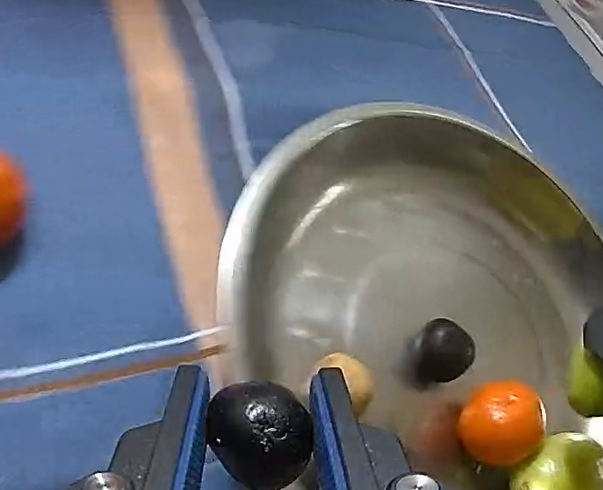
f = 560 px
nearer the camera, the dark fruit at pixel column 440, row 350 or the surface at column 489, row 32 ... dark fruit at pixel column 440, row 350
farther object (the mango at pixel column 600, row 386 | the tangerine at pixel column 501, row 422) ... tangerine
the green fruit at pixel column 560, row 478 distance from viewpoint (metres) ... 0.194
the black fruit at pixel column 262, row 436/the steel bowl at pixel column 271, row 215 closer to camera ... black fruit
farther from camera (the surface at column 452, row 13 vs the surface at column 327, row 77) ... surface at column 452, row 13
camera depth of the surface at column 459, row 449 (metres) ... 0.221
